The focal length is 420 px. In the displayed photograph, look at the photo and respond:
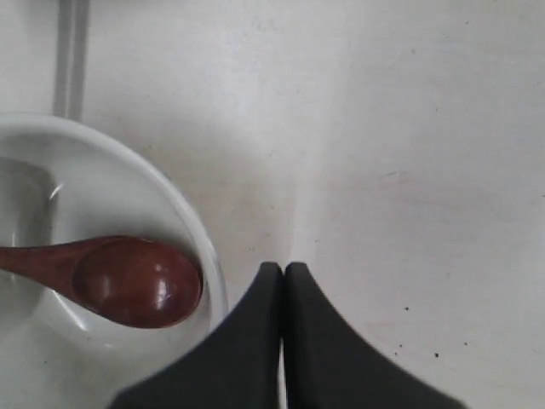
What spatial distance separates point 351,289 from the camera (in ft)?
0.602

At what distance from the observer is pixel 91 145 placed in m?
0.183

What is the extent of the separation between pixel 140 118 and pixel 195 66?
0.107 feet

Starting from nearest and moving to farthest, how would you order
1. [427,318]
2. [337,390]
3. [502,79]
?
[337,390] < [502,79] < [427,318]

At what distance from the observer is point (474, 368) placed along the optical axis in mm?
183

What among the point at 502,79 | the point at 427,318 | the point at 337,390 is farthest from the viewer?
the point at 427,318

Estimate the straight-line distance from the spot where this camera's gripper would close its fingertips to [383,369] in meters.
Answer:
0.056

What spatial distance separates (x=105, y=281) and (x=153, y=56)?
9.3cm

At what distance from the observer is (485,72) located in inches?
6.23

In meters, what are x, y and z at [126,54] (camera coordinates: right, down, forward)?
(-0.060, -0.056, 0.176)

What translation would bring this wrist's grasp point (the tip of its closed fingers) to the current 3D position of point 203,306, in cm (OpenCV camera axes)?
(-3.3, 2.1, 7.3)

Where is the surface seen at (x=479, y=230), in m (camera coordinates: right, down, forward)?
(0.084, 0.017, 0.171)

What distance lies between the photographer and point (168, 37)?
6.78 inches

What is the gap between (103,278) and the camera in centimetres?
16.8

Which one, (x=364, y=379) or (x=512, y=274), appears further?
(x=512, y=274)

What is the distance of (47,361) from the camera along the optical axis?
193 mm

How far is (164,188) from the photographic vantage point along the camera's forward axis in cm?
18.5

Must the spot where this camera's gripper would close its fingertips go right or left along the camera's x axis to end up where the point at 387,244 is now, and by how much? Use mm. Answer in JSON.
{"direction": "right", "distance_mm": 47}

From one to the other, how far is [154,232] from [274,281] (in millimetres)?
99

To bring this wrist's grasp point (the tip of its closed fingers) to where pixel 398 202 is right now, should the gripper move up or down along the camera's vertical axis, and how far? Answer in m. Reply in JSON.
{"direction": "up", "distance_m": 0.028}

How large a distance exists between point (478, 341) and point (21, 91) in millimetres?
225

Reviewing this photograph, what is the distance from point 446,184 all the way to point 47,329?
7.44 inches

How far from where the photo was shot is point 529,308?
17.4cm

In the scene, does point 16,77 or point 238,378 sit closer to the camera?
point 238,378

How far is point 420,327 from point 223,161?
0.364 ft

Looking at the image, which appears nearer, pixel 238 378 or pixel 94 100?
pixel 238 378

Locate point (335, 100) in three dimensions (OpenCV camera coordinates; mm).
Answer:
(25, -35, 168)
